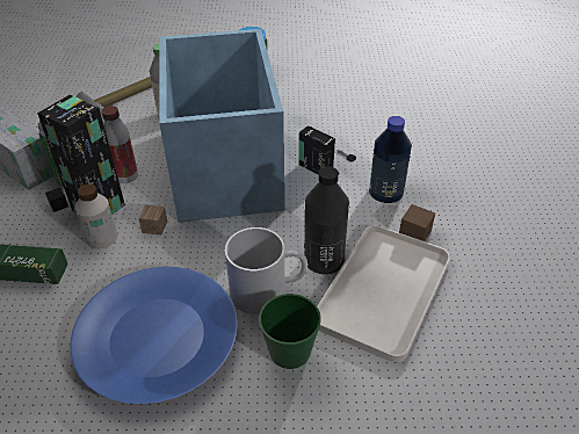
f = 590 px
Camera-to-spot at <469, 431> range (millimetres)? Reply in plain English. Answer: The depth at the spot at <469, 431> is 787 millimeters.
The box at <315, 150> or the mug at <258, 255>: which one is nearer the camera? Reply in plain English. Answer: Comparing the box at <315, 150> with the mug at <258, 255>, the nearer to the camera is the mug.
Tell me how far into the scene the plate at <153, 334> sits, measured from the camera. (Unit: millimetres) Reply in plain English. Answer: The depth of the plate at <153, 334> is 896 millimeters.
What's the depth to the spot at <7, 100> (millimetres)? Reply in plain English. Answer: As far as I can tell, the spot at <7, 100> is 1389 millimeters from the camera.
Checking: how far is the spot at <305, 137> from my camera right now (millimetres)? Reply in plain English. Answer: The z-distance from the camera to the spot at <305, 137> is 1141 millimeters.
